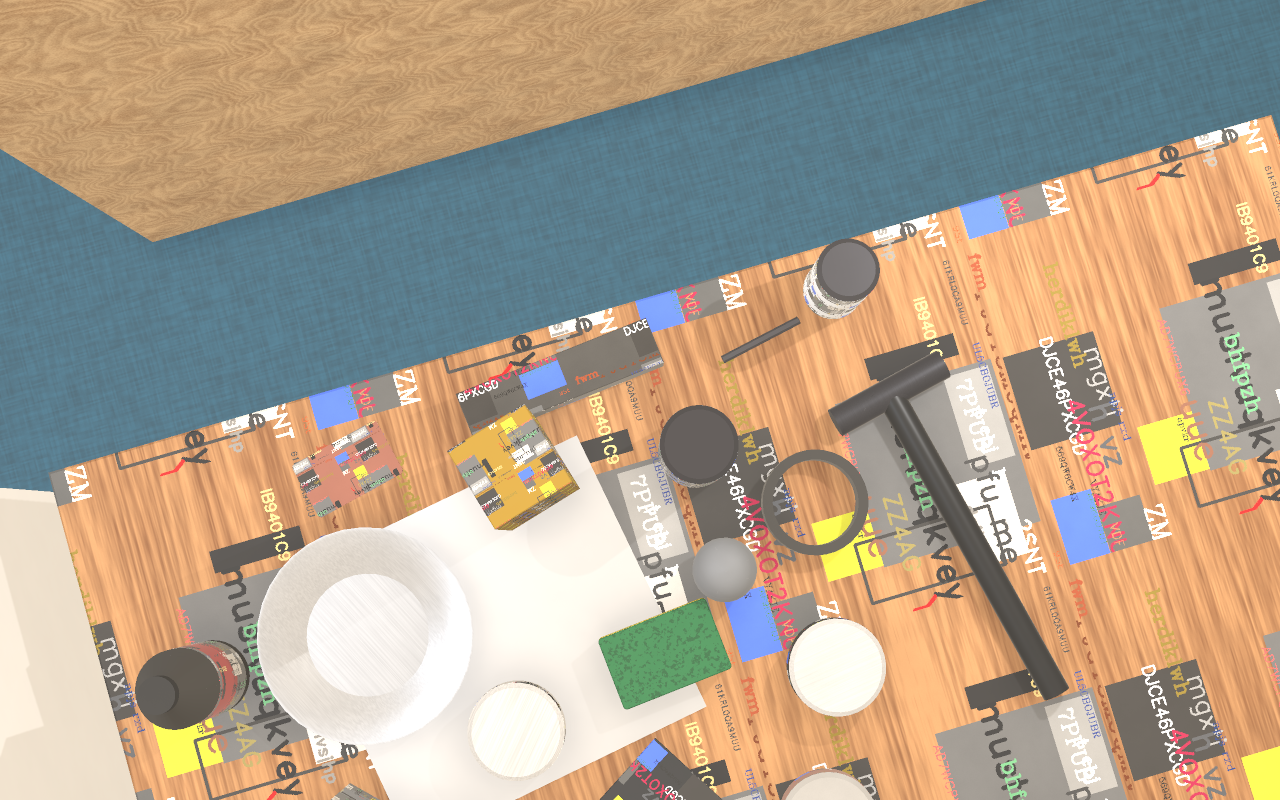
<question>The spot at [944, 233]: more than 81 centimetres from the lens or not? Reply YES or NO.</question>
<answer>YES</answer>
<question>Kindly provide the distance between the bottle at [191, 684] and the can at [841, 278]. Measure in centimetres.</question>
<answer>roughly 62 centimetres</answer>
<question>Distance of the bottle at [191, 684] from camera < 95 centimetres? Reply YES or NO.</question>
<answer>NO</answer>
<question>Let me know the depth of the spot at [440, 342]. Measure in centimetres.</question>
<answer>roughly 244 centimetres</answer>
